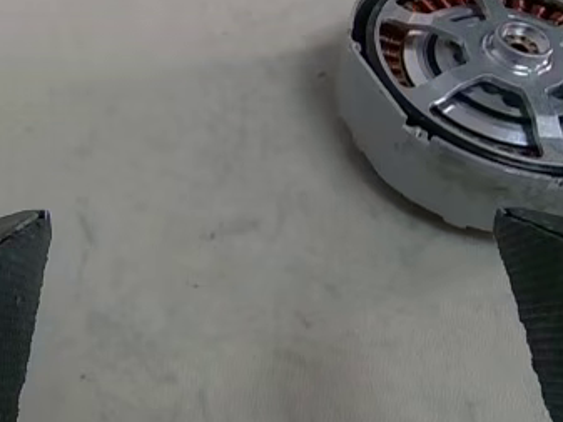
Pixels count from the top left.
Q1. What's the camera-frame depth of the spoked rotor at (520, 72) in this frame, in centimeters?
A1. 15.9

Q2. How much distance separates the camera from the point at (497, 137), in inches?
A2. 5.8

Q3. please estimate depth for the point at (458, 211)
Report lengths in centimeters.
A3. 15.2

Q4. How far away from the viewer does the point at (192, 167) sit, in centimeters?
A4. 15.8

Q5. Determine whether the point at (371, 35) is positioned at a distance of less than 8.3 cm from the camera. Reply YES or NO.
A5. NO

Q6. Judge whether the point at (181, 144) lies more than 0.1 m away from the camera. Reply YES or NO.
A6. YES

